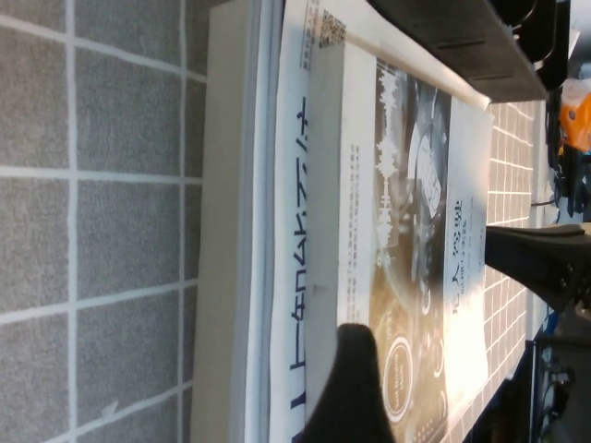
Estimate depth: point [271, 54]. In centimetres, please. Answer in a sentence.
Answer: From the viewpoint of this photo, point [271, 54] is 17.9 centimeters away.
Estimate depth: point [293, 281]. In centimetres, please. Answer in a sentence.
Answer: From the viewpoint of this photo, point [293, 281] is 19.3 centimeters away.
Estimate depth: point [98, 388]. In centimetres, please. Answer in a sentence.
Answer: From the viewpoint of this photo, point [98, 388] is 17.5 centimeters away.
Estimate depth: point [582, 133]. In centimetres, please. Answer in a sentence.
Answer: From the viewpoint of this photo, point [582, 133] is 107.9 centimeters away.
Estimate depth: point [250, 312]. In centimetres, please. Answer in a sentence.
Answer: From the viewpoint of this photo, point [250, 312] is 17.8 centimeters away.
Estimate depth: point [325, 158]. In centimetres, please. Answer in a sentence.
Answer: From the viewpoint of this photo, point [325, 158] is 19.9 centimeters away.
distance camera point [55, 269]
In centimetres, please. Tell me briefly.
Answer: The photo places point [55, 269] at a depth of 16.2 centimeters.
Can you estimate how far point [250, 312] is from point [271, 54]? In centimetres, please. Tell me briefly.
Answer: The distance of point [271, 54] from point [250, 312] is about 8.3 centimeters.
